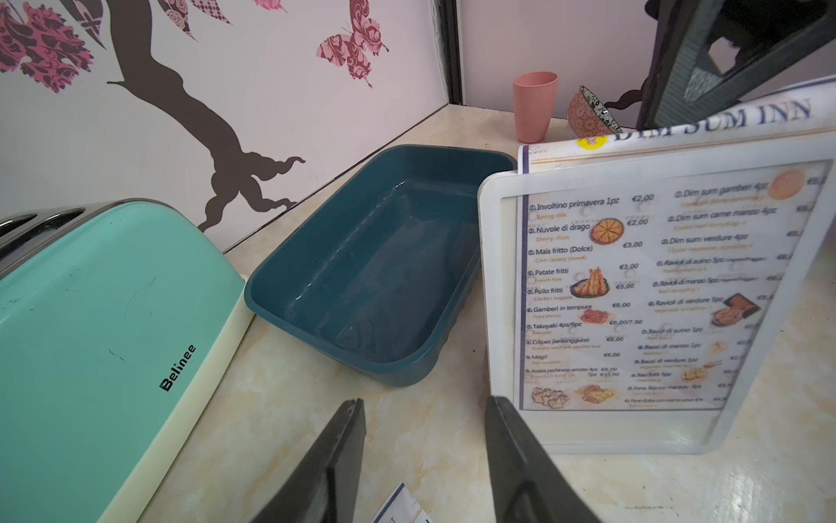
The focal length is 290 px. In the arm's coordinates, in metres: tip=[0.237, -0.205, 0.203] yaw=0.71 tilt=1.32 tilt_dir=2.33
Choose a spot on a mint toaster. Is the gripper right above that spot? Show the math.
Mint toaster: at (126, 317)
Where the gripper would land: (469, 520)
Offset right in the image ~ -0.274 m
Offset up in the image ~ 0.115 m
Image right, in the arm's axes = (cos(yaw), sin(yaw)) = (cos(0.71), sin(0.71)) = (0.758, 0.652)
Image up, in the arm's axes = (-sin(yaw), cos(yaw)) = (-0.652, 0.758)
Move = offset right * image right + offset up * image up = -0.274 * (0.758, 0.652) + 0.115 * (-0.652, 0.758) = (-0.283, -0.091) m
Target = tip + move = (0.237, -0.205) + (-0.283, -0.091) = (-0.046, -0.296) m
Distance to move = sqrt((-0.283)**2 + (-0.091)**2) = 0.297 m
Lined up (within 0.02 m)? 0.297 >= 0.02, so no
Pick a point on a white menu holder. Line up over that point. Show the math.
White menu holder: at (651, 246)
Where the gripper would land: (469, 520)
Offset right in the image ~ 0.114 m
Offset up in the image ~ 0.075 m
Image right, in the arm's axes = (cos(yaw), sin(yaw)) = (cos(0.71), sin(0.71)) = (0.758, 0.652)
Image up, in the arm's axes = (-sin(yaw), cos(yaw)) = (-0.652, 0.758)
Move = offset right * image right + offset up * image up = 0.114 * (0.758, 0.652) + 0.075 * (-0.652, 0.758) = (0.038, 0.131) m
Target = tip + move = (0.237, -0.205) + (0.038, 0.131) = (0.275, -0.074) m
Distance to move = sqrt(0.038**2 + 0.131**2) = 0.136 m
Lined up to begin with (within 0.02 m)? 0.136 >= 0.02, so no
